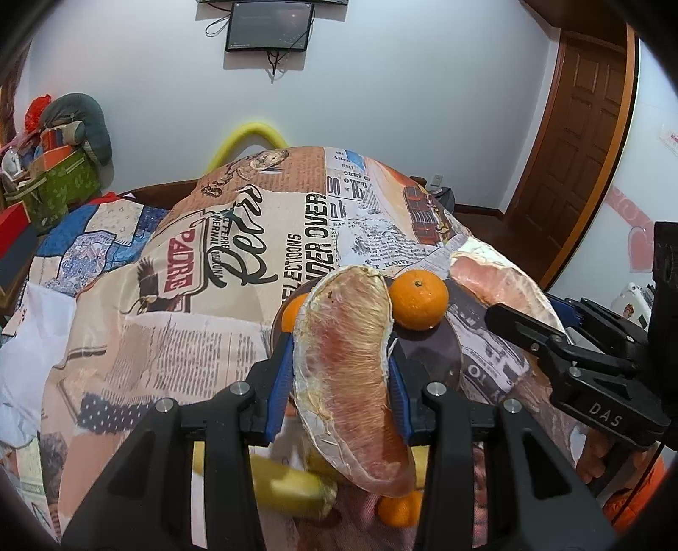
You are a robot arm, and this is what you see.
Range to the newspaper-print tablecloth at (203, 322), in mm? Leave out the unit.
229

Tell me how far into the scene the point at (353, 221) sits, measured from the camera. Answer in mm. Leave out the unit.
477

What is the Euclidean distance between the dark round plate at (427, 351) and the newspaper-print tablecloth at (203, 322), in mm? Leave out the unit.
233

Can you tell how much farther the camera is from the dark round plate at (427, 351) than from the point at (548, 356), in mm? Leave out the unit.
165

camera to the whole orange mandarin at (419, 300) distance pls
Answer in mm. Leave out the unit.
248

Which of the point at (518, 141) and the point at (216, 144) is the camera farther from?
point at (518, 141)

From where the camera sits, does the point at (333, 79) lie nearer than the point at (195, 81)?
no

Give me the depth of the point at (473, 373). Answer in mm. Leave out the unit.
239

